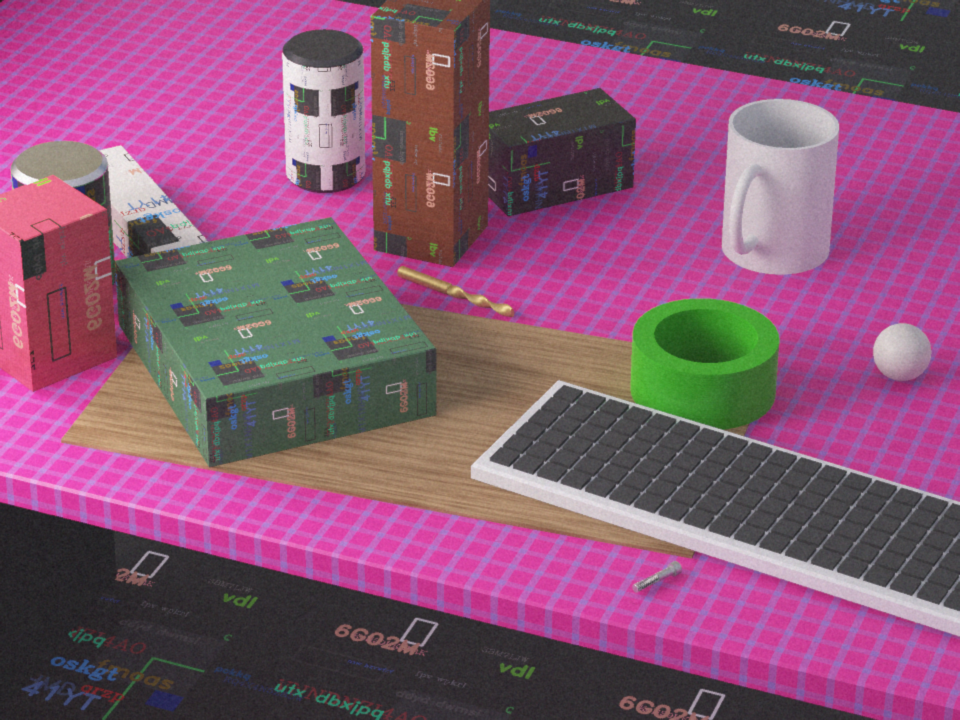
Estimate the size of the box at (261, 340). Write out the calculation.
Actual span ~ 19.7 cm
Opposite edges: (146, 367), (403, 308)
Span in the image = sqrt((403 - 146)**2 + (367 - 308)**2) = 264 px
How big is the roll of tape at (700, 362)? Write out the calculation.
Actual span ~ 10.5 cm
Opposite edges: (632, 358), (777, 368)
Span in the image = sqrt((777 - 632)**2 + (368 - 358)**2) = 145 px
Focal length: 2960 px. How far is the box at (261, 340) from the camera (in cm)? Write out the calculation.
Distance from the camera = focal length * actual span / span in the image = 2960 * 19.7 / 264 = 220.9 cm
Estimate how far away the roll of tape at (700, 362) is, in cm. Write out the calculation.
Distance from the camera = focal length * actual span / span in the image = 2960 * 10.5 / 145 = 214.3 cm
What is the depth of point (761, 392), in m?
2.15
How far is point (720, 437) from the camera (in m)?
2.11
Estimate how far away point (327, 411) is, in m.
2.12
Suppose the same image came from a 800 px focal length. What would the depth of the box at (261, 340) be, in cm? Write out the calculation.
Distance from the camera = focal length * actual span / span in the image = 800 * 19.7 / 264 = 59.7 cm
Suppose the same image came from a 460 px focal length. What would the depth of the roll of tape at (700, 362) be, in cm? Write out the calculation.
Distance from the camera = focal length * actual span / span in the image = 460 * 10.5 / 145 = 33.3 cm
